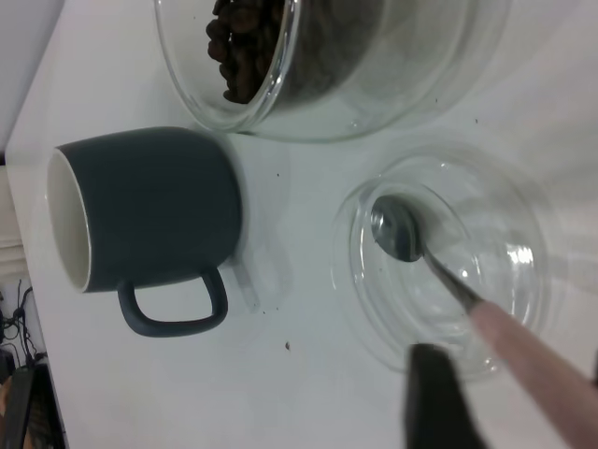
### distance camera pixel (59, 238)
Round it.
13 in

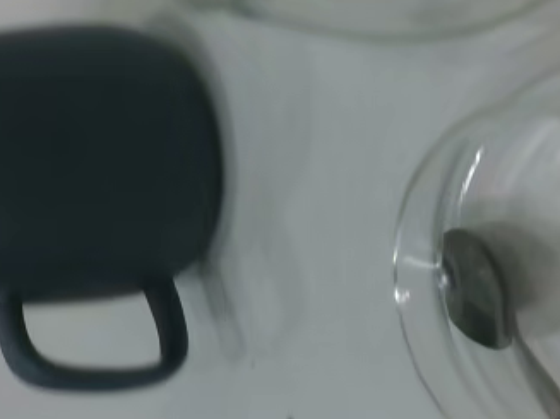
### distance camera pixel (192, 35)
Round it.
14 in

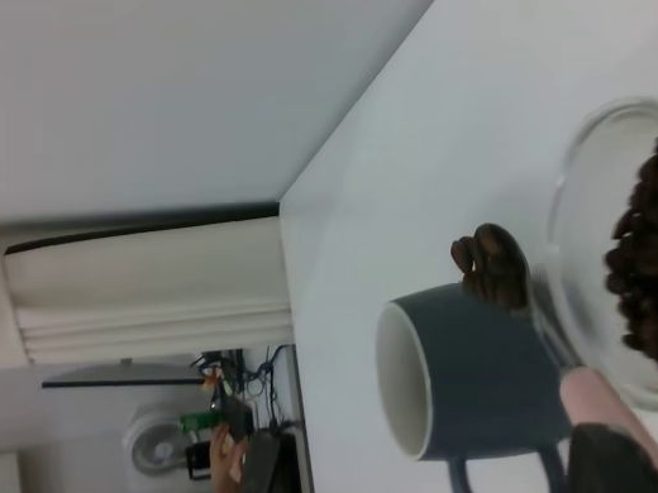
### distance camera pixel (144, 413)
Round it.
114 in

